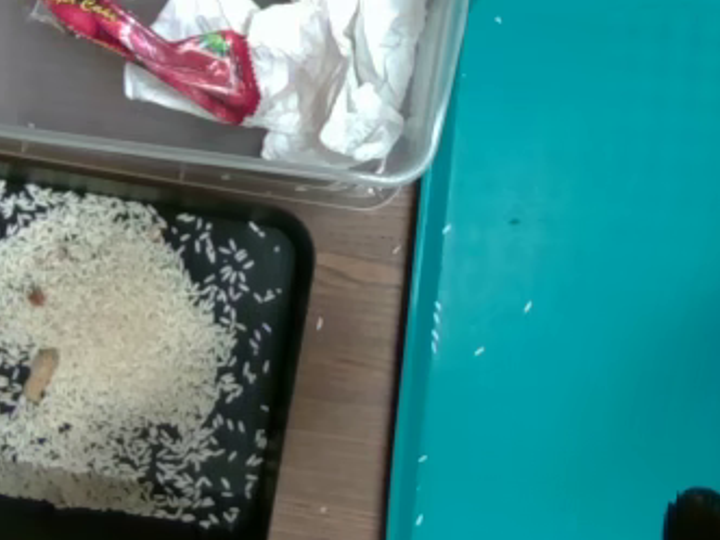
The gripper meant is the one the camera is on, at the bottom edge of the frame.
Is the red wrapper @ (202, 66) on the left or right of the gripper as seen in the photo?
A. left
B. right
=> A
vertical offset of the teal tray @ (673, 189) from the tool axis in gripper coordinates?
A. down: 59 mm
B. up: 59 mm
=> A
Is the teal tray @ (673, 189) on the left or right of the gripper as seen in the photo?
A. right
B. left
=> A
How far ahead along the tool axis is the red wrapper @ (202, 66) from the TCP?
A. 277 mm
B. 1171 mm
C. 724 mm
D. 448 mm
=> A
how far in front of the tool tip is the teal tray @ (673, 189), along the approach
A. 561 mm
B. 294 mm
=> B
